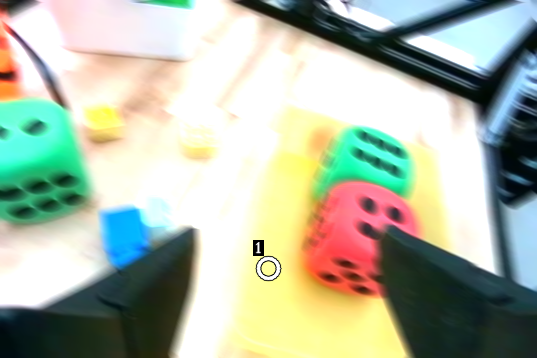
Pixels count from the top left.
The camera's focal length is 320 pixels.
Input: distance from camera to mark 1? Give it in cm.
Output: 31.9 cm
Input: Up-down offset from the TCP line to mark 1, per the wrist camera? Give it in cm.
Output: down by 13.4 cm
